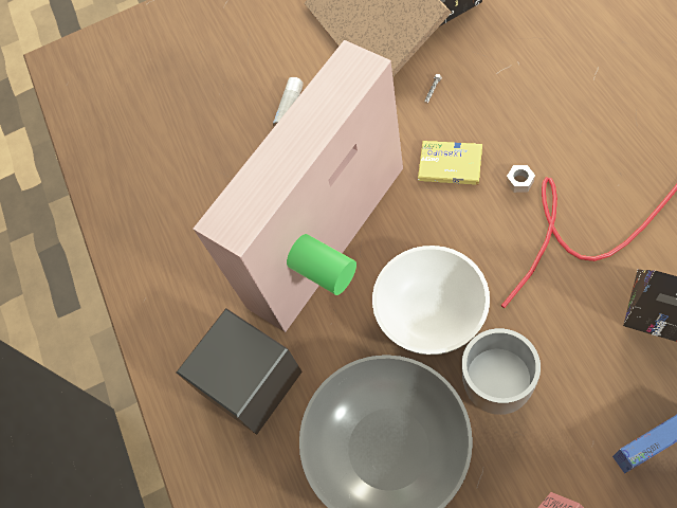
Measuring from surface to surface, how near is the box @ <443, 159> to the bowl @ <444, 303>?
0.077 m.
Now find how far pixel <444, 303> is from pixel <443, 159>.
0.128 m.
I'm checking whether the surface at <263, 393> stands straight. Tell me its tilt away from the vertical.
0°.
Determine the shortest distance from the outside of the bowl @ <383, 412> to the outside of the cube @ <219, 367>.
0.029 m.
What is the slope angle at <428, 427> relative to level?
25°.
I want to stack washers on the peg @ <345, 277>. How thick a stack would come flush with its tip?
0.041 m.
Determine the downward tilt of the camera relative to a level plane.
63°.
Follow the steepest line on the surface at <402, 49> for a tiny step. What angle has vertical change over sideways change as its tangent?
32°.
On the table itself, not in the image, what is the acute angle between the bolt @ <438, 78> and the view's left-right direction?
65°.
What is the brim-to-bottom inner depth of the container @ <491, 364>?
0.033 m.
